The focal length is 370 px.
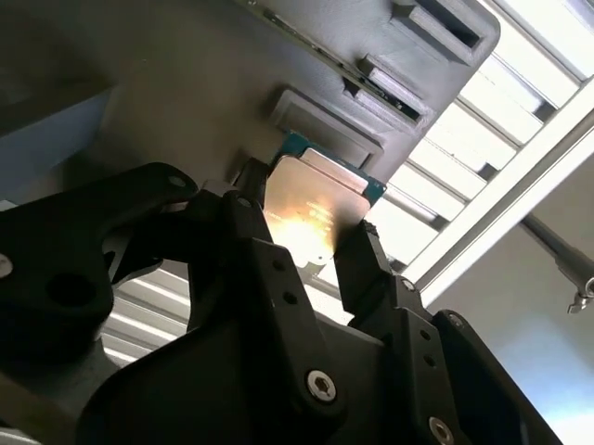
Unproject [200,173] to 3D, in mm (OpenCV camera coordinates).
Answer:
(-52, -26, 198)

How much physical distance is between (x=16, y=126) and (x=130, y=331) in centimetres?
19.3

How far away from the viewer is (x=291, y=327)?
70 millimetres

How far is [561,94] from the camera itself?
7.38 inches

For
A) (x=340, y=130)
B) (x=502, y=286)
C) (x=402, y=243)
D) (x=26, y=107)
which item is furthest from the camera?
(x=502, y=286)

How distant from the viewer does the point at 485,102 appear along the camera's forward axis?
0.188 meters

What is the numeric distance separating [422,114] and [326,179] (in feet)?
0.196

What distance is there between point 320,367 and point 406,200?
0.169 metres

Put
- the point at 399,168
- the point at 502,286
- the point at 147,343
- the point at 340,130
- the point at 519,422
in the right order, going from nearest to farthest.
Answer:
the point at 519,422
the point at 340,130
the point at 399,168
the point at 147,343
the point at 502,286

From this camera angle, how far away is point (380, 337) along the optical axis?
0.099 m

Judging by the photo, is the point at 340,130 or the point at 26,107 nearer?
the point at 26,107

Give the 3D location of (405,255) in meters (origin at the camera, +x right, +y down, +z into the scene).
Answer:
(0.071, 0.022, 0.238)

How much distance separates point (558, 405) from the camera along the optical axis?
175.0 cm

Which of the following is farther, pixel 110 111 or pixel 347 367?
pixel 110 111

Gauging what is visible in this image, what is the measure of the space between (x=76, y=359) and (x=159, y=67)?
14.7cm

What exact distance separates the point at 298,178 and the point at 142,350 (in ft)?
0.718

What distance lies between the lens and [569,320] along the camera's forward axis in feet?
4.759

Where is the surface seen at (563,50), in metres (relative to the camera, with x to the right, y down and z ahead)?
(0.130, -0.084, 0.177)

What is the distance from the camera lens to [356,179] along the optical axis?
5.45 inches

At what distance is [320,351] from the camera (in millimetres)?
69

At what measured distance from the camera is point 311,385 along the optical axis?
0.061 m

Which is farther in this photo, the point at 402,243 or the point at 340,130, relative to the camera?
the point at 402,243

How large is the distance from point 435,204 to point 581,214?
1.564 ft
